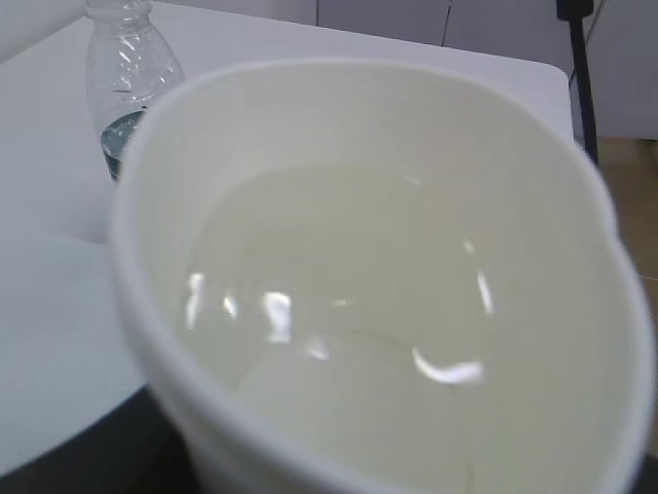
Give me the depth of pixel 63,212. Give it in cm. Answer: I'd say 37.8 cm.
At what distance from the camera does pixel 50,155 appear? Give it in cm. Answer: I'd estimate 42.9 cm.
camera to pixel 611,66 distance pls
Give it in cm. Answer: It's 133.3 cm away.
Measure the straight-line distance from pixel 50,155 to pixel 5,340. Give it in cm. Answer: Approximately 18.8 cm.
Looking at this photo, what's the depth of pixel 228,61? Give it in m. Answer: Maybe 0.572 m.
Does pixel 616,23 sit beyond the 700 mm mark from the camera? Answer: Yep
